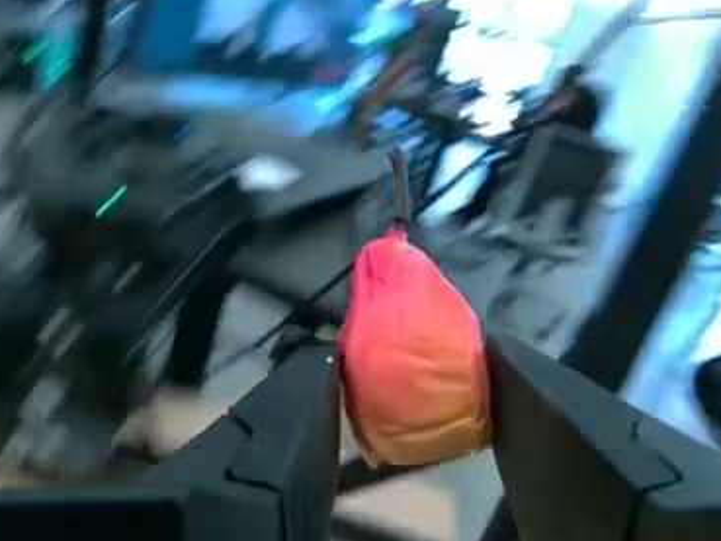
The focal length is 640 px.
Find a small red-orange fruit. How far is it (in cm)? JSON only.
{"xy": [409, 356], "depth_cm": 9.9}
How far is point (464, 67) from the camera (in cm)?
386.5
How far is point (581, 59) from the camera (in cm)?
386.8
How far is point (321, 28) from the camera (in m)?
1.249
